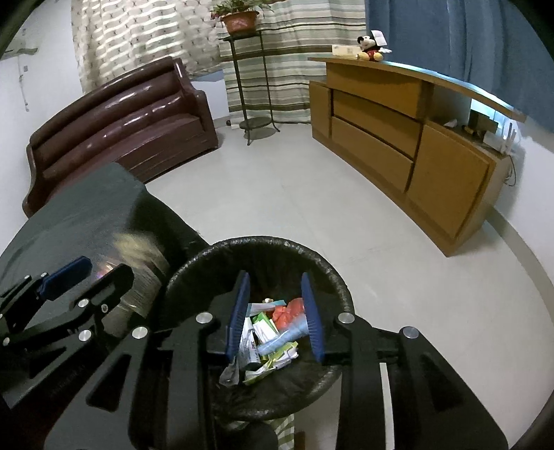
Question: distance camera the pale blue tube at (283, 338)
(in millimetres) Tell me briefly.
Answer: The pale blue tube at (283, 338) lies at roughly 270 millimetres from the camera.

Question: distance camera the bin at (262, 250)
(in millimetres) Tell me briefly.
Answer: The bin at (262, 250) lies at roughly 309 millimetres from the camera.

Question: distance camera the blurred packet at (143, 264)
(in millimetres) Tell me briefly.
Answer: The blurred packet at (143, 264) lies at roughly 214 millimetres from the camera.

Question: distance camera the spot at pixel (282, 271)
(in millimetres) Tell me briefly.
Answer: The spot at pixel (282, 271) lies at roughly 317 millimetres from the camera.

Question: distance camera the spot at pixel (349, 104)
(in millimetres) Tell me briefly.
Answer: The spot at pixel (349, 104) lies at roughly 1005 millimetres from the camera.

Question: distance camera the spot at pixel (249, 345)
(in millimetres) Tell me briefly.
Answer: The spot at pixel (249, 345) lies at roughly 271 millimetres from the camera.

